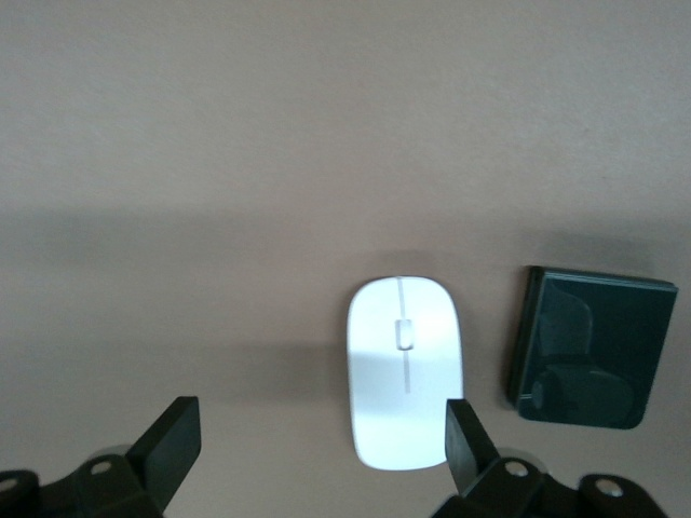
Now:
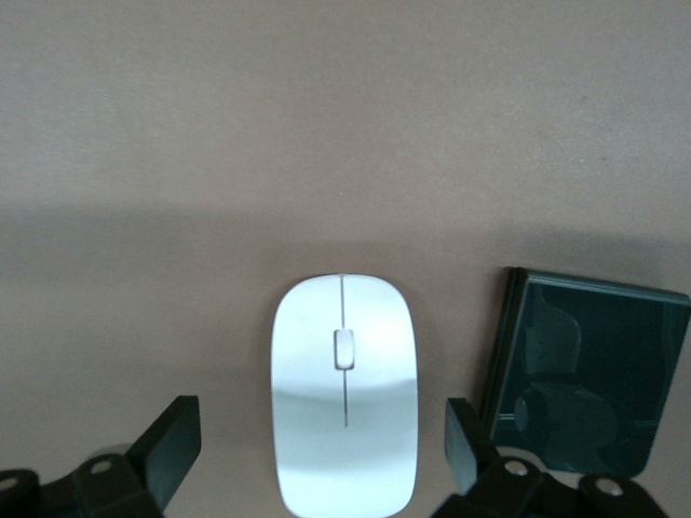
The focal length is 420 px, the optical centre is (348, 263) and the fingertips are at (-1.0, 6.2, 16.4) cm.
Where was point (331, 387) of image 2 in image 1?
[395, 363]
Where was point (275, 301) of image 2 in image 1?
[347, 297]
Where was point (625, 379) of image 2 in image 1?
[626, 353]
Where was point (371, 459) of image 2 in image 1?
[426, 417]
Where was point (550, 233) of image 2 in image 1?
[562, 237]
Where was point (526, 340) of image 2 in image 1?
[543, 327]
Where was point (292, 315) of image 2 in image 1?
[362, 309]
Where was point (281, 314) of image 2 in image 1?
[353, 308]
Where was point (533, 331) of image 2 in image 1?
[550, 318]
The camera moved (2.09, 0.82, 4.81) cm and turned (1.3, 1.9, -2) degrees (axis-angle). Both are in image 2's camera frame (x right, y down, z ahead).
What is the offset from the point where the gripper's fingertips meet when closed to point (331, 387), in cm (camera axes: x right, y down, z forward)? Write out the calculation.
Same point in image 1: (395, 363)
Lens distortion: small
With the camera's turn undone = (395, 363) rotated by (-1.3, -1.9, 2) degrees = (377, 374)
Shift in x = 377 - 331 = 46 px
Pixels from centre = 377 - 348 = 29 px
Depth = (focal length × move right - pixels from centre × move ahead) / shift = (420 × 2.09 - 29 × 4.81) / 46 = (877.8 - 139.49) / 46 = 738.31 / 46 = 16.1 cm
Right of the camera = (x - centre x) × depth / focal length = (331 - 348) × 16.1 / 420 = -0.7 cm
Down from the camera = (y - centre y) × depth / focal length = (387 - 263) × 16.1 / 420 = 4.8 cm
From the fingertips = (right, down, depth) - fingertips = (-0.7, 4.8, 16.1) - (-1.0, 6.2, 16.4) = (0.3, -1.4, -0.3) cm
Between the fingers? maybe
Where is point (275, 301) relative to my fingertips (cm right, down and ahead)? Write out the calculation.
Same point in image 1: (347, 297)
Lens distortion: small
With the camera's turn undone = (347, 297) rotated by (-1.3, -1.9, 2) degrees = (332, 306)
Shift in x = 332 - 275 = 57 px
Pixels from centre = 332 - 348 = -16 px
Depth = (focal length × move right - pixels from centre × move ahead) / shift = (420 × 2.09 - (-16) × 4.81) / 57 = (877.8 - (-76.96)) / 57 = 954.76 / 57 = 16.8 cm
Right of the camera = (x - centre x) × depth / focal length = (275 - 348) × 16.8 / 420 = -2.9 cm
Down from the camera = (y - centre y) × depth / focal length = (301 - 263) × 16.8 / 420 = 1.5 cm
From the fingertips = (right, down, depth) - fingertips = (-2.9, 1.5, 16.8) - (-1.0, 6.2, 16.4) = (-1.9, -4.7, 0.4) cm
Between the fingers? no
